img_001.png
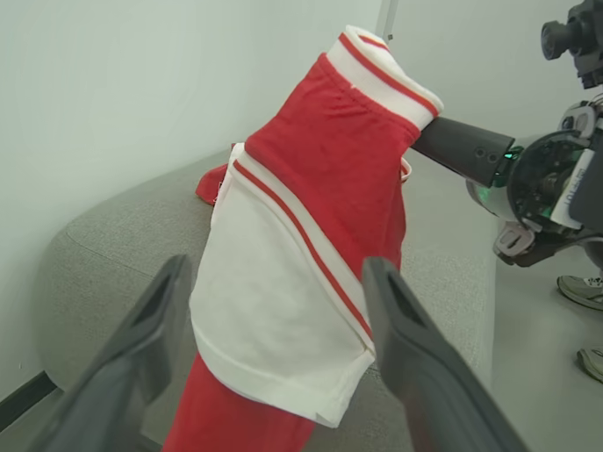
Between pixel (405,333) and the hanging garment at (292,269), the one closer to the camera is pixel (405,333).
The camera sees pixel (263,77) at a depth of 977 mm.
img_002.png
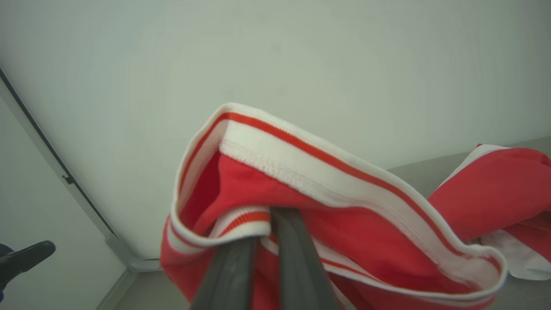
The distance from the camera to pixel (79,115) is 609 mm.
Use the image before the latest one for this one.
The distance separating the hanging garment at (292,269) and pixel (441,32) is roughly 1803 mm.
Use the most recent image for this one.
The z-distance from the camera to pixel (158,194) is 704 mm.
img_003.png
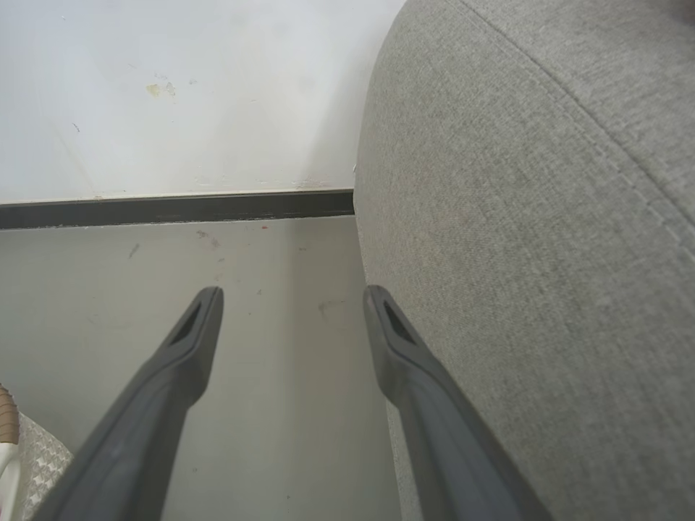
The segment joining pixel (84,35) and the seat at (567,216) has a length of 471 mm.
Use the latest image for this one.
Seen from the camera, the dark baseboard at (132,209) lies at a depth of 516 mm.
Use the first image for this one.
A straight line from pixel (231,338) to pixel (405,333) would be 145 mm long.
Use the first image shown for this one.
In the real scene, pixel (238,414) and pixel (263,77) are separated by 882 mm, point to point.
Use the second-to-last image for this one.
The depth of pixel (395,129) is 464 mm.
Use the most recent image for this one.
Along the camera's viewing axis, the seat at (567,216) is 113 mm out.
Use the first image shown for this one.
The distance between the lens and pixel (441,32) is 1726 mm.
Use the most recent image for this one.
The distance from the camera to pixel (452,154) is 172 mm.
